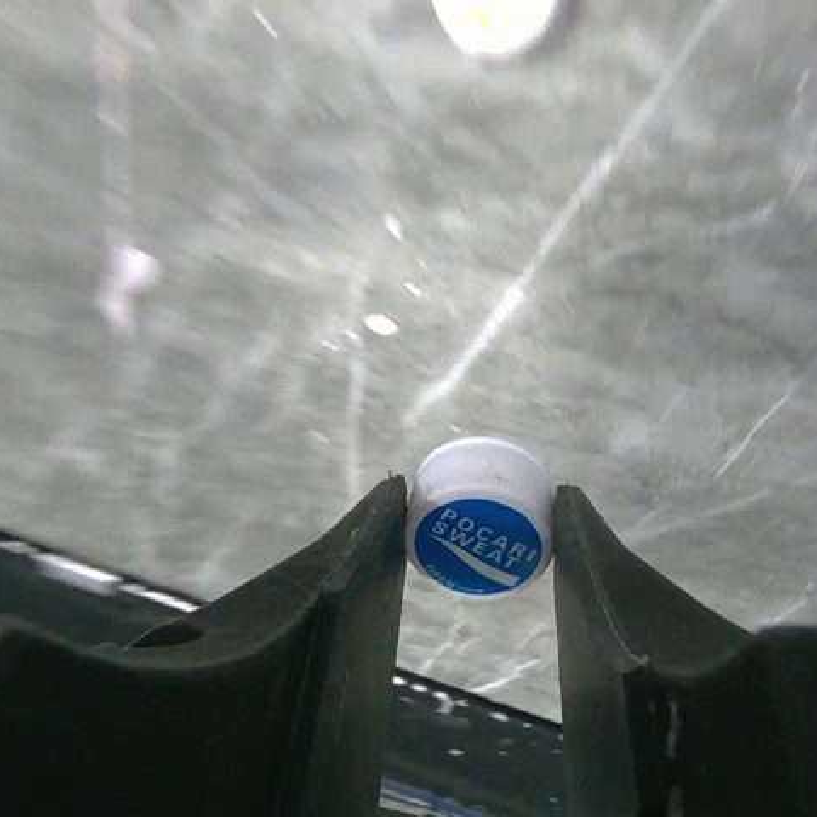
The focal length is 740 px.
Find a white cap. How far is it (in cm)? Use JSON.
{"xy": [482, 492], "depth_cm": 13.5}
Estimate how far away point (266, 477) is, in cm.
24.9
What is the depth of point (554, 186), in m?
0.187
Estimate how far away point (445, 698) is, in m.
0.277
